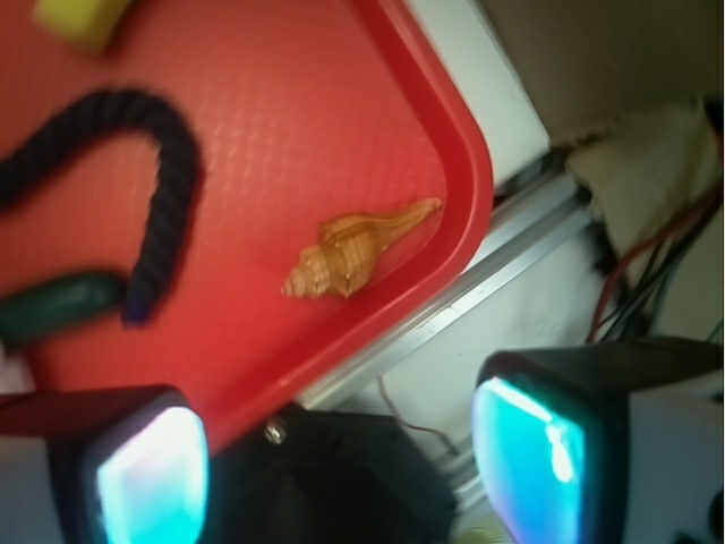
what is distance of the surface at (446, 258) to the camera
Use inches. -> 7.0 inches
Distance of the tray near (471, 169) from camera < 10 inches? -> Yes
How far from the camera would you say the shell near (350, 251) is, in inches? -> 6.2 inches
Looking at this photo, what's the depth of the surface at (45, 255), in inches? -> 6.4 inches
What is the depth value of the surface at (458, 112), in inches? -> 6.5 inches
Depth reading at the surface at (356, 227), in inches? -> 6.3 inches
